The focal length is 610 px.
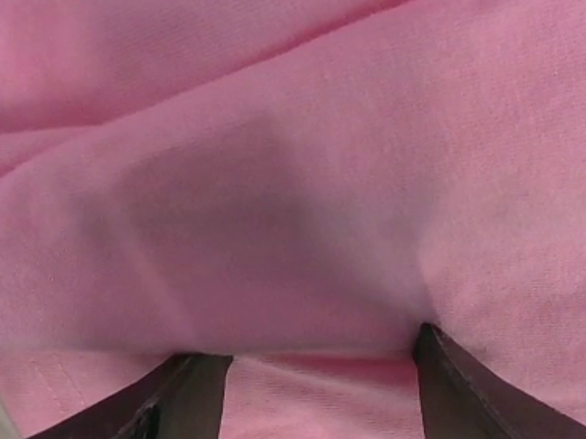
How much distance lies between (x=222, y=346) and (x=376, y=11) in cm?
7.5

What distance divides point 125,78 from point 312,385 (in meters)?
0.082

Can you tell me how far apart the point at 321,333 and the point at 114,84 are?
0.220 ft

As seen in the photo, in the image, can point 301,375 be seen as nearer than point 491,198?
No

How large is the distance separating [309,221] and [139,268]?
36 millimetres

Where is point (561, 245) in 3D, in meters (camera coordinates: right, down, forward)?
(0.057, 0.005, 0.125)

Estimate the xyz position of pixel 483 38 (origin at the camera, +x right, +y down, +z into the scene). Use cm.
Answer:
(3.2, -3.1, 10.4)

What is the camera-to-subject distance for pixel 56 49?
118mm

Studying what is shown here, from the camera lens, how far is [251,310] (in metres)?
0.131

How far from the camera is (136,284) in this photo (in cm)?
12.6

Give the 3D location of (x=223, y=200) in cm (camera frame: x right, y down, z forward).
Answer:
(-1.3, -0.4, 12.0)

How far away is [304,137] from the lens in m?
0.114

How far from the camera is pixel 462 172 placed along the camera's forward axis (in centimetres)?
11.6

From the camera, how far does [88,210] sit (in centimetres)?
11.8

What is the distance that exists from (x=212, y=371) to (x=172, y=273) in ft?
0.078

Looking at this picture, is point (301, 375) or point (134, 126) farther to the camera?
point (301, 375)

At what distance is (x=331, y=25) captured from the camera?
111 millimetres

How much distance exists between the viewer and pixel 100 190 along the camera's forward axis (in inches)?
4.60

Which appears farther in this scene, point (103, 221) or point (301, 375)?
point (301, 375)

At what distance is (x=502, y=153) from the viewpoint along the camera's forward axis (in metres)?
0.114

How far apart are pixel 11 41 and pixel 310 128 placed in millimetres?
57
